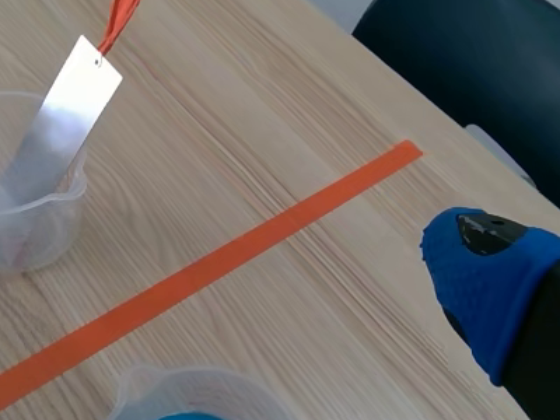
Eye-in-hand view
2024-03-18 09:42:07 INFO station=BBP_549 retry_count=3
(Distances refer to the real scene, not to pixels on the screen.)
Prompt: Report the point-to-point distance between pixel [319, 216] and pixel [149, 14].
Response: 277mm

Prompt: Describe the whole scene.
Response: A light wood-grain table has a strip of orange tape running diagonally across it. A clear plastic container on the left holds a shiny metal strip with an orange ribbon, and another clear container with something blue inside is partly visible at the bottom. A blue-tipped gripper finger reaches in from the right, and a dark, chair-like object is in the upper right corner.

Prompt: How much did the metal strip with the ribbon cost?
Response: Can't tell from the photo.

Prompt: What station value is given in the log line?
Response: The station value is BBP_549.

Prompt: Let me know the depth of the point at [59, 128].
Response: 321mm

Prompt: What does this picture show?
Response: It shows a wooden-looking table with orange tape, two clear plastic containers, a metal strip with an orange ribbon, and a blue-tipped gripper finger.

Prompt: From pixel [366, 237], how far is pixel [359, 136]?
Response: 113mm

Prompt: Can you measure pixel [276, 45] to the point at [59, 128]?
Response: 296mm

